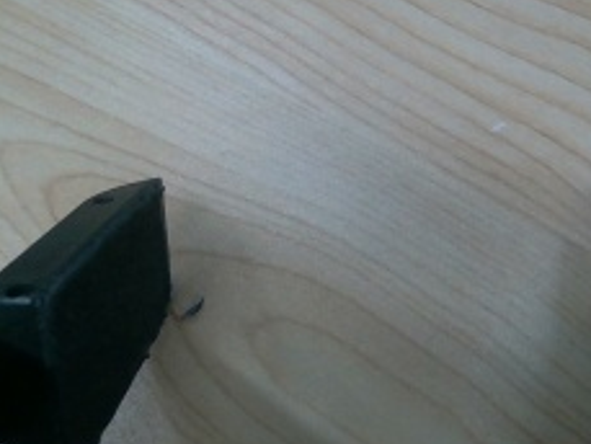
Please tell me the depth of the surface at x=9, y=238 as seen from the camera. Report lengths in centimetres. About 11.2 cm.
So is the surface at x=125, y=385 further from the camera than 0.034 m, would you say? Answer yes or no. Yes.
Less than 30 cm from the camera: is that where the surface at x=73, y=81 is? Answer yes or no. Yes.
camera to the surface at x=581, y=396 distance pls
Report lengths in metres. About 0.093 m.
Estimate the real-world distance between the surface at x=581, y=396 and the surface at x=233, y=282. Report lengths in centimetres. About 6.3 cm.
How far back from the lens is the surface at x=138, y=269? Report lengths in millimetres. About 81 mm.
